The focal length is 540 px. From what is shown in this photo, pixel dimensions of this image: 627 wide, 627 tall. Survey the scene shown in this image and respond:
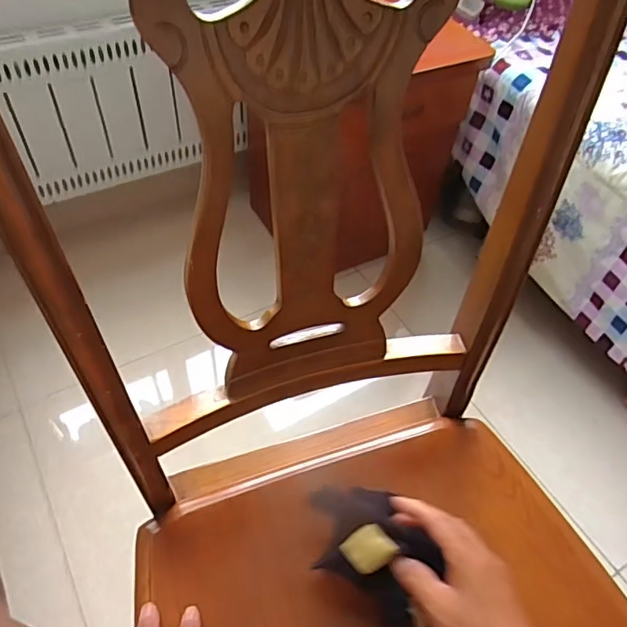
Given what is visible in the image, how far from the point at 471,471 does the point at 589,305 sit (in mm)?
670

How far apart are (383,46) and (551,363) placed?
3.153 feet

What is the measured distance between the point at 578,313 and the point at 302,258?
2.850 ft

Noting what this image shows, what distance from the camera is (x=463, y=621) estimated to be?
0.36 metres

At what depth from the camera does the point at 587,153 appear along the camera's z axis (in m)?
0.96

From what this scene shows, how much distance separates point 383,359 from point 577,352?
0.76 meters

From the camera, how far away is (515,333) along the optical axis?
116.4 centimetres

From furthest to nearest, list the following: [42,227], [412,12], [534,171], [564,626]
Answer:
1. [564,626]
2. [534,171]
3. [412,12]
4. [42,227]

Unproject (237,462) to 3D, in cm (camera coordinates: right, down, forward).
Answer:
(-8.2, 16.0, 56.9)

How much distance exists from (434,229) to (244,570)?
100.6 cm

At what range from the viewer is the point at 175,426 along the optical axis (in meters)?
0.46

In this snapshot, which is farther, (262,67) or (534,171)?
(534,171)

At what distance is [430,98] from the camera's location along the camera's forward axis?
1.09 metres

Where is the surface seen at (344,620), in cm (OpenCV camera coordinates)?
(2.6, 26.0, 44.7)

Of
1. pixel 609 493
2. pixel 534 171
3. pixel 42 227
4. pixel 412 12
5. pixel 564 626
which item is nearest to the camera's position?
pixel 42 227

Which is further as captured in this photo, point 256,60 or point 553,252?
point 553,252

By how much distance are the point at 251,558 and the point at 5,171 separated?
37.4 cm

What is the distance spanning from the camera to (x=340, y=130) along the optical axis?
372 mm

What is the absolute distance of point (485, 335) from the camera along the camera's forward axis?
0.51 metres

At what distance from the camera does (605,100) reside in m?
1.01

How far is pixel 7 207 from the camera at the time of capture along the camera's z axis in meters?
0.28

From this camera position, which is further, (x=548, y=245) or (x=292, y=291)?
(x=548, y=245)

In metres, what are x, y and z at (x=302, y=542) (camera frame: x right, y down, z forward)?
(-0.011, 0.212, 0.489)
